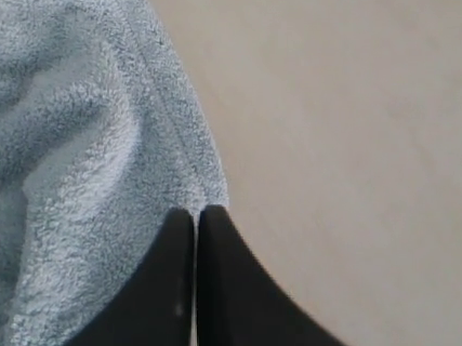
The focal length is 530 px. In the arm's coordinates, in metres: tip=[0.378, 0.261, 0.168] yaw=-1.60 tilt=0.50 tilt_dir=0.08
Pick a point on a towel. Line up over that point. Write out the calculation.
Towel: pixel (33, 134)
Spot straight below the gripper: (209, 208)
Offset right in the picture ≈ -0.088 m
Offset up in the picture ≈ 0.036 m
Picture right, in the arm's axes = (cos(yaw), sin(yaw)) = (cos(-1.60), sin(-1.60)) = (-0.029, -1.000)
Picture up, in the arm's axes = (-sin(yaw), cos(yaw)) = (1.000, -0.029)
Move = offset right * picture right + offset up * picture up = -0.088 * (-0.029, -1.000) + 0.036 * (1.000, -0.029) = (0.039, 0.087) m
Target = tip + move = (0.378, 0.261) + (0.039, 0.087) = (0.417, 0.348) m
Distance to move = sqrt(0.039^2 + 0.087^2) = 0.095 m
Lined up before moving (within 0.02 m)? 0.095 >= 0.02, so no
